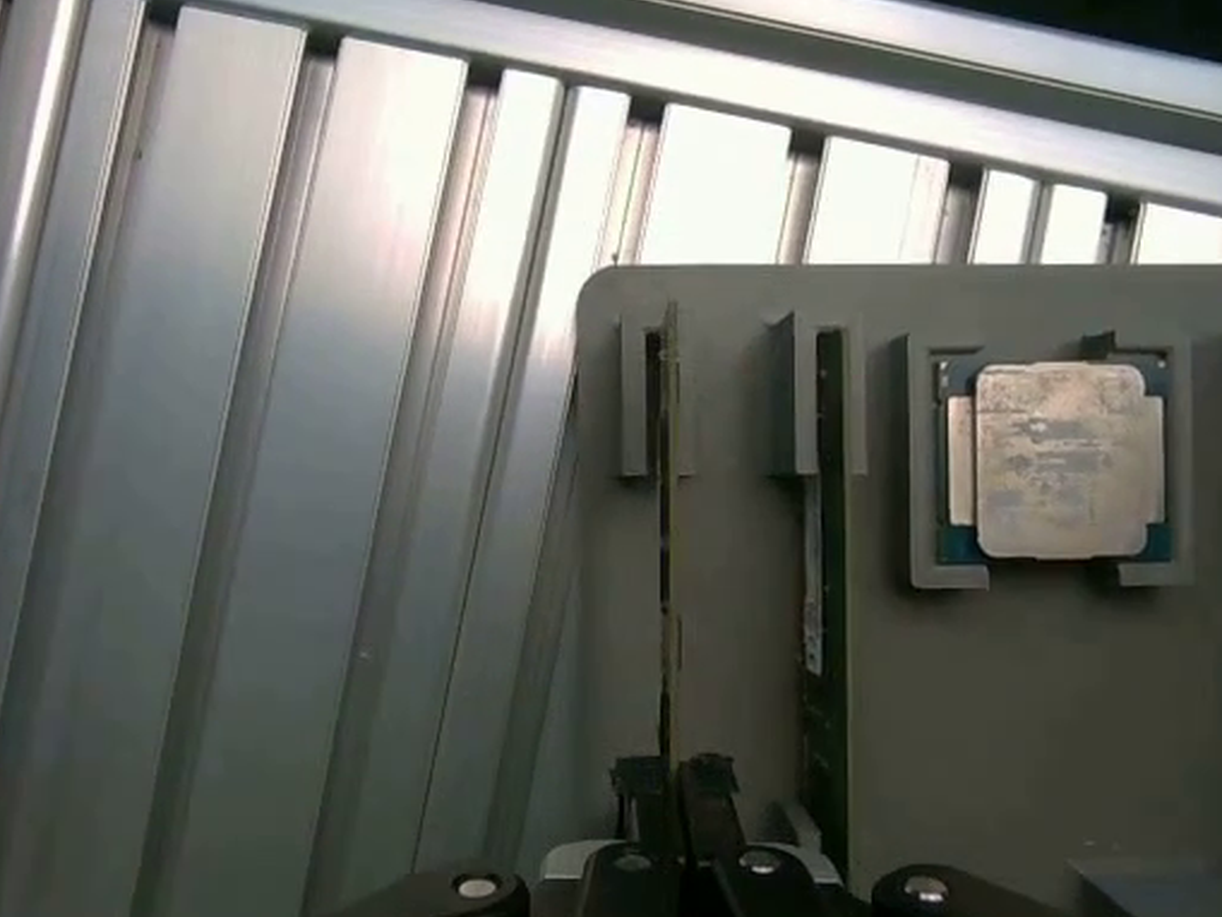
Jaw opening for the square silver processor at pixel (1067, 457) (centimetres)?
4.3
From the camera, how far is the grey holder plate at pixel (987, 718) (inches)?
8.7
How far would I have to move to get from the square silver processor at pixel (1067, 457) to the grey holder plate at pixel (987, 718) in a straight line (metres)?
0.064
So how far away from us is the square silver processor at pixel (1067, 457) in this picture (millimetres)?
208
